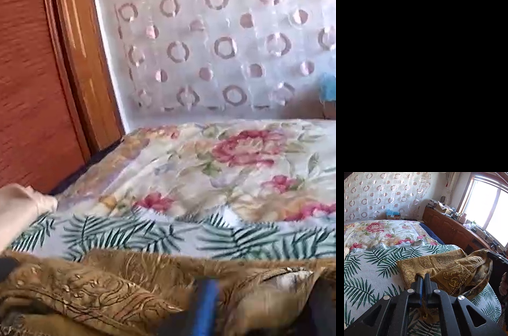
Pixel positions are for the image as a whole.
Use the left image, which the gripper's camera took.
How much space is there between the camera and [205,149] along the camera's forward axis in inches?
48.70

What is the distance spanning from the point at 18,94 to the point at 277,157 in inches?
37.50

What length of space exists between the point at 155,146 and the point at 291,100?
3.184 feet

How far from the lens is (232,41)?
6.074 feet

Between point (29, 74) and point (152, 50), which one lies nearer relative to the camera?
point (29, 74)

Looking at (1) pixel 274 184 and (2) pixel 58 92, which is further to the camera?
(2) pixel 58 92

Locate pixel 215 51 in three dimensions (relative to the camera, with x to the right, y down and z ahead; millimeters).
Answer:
(254, -705, 1926)

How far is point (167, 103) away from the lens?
2.23 m

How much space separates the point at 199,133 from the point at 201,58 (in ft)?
2.61

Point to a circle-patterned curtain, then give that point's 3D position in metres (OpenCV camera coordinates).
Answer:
[279,8], at (0.562, -0.910, 1.645)

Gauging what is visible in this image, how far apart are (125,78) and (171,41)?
0.45 m

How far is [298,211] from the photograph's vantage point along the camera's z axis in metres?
0.75

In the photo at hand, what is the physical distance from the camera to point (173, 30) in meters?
1.98

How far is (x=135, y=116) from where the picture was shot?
7.900 ft

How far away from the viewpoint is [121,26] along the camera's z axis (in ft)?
6.96

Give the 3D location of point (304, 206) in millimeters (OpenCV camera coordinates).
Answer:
(330, 93, 761)

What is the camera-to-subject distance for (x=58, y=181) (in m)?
1.29

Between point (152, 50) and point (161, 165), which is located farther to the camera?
point (152, 50)
